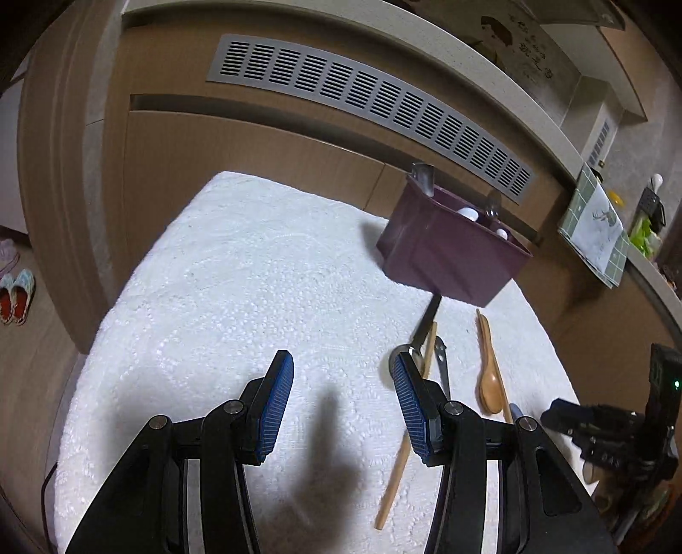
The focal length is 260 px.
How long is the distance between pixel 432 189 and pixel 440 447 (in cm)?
29.1

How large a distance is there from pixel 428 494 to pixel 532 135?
1.723 ft

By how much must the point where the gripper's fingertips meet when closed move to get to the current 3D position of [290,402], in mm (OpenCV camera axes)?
(-32, 37, 21)

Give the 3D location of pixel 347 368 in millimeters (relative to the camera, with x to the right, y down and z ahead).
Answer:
(4, 59, 187)

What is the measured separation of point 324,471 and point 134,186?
1.640ft

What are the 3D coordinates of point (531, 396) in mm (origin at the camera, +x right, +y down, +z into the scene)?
(230, 131, 237)

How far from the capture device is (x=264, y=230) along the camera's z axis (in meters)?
0.272

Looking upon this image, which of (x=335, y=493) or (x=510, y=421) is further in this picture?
(x=510, y=421)

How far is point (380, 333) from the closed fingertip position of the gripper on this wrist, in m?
0.103

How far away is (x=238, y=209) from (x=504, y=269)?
34.0 cm

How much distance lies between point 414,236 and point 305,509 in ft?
0.831

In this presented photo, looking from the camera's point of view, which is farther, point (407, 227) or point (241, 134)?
point (241, 134)

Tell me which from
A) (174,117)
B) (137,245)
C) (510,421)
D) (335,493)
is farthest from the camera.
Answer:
(137,245)

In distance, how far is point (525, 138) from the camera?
12.96 inches

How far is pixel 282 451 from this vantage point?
126 millimetres

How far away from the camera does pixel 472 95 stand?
289mm

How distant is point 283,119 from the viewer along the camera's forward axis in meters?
0.312

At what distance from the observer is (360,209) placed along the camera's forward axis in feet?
1.376

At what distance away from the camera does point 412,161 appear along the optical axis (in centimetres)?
36.8

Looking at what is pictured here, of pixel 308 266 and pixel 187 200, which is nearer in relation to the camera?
pixel 308 266

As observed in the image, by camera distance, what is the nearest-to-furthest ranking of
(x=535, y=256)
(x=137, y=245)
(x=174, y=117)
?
(x=174, y=117) < (x=137, y=245) < (x=535, y=256)

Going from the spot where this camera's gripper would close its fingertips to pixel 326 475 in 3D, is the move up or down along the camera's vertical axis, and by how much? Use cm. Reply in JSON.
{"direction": "down", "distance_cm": 7.4}

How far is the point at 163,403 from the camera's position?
116mm

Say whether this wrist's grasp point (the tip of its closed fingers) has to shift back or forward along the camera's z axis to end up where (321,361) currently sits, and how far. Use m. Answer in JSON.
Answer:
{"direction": "forward", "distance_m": 0.054}

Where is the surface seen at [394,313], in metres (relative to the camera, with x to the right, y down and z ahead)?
(0.052, 0.024, 0.255)

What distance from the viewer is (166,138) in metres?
0.291

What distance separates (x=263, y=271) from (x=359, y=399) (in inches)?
5.33
